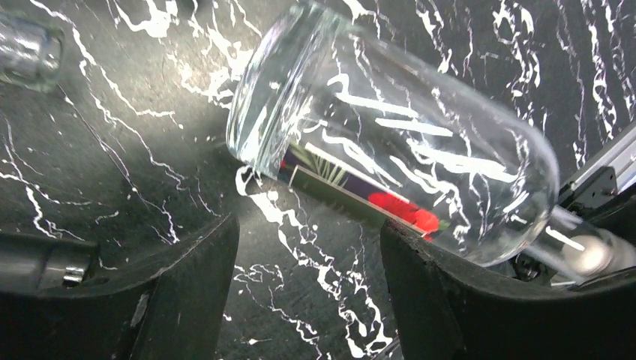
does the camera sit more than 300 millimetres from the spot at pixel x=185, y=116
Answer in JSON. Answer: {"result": false}
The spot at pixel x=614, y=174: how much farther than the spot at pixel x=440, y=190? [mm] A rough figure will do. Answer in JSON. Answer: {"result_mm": 263}
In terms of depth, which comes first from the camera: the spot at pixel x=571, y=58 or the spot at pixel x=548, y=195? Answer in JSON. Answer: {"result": "spot at pixel x=548, y=195"}
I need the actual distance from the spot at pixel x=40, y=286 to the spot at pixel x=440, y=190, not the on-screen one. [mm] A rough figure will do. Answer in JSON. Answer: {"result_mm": 178}
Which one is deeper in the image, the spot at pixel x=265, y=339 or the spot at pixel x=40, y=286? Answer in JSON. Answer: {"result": "spot at pixel x=265, y=339"}
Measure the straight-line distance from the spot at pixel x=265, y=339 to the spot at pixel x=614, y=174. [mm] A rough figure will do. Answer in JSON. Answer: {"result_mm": 478}
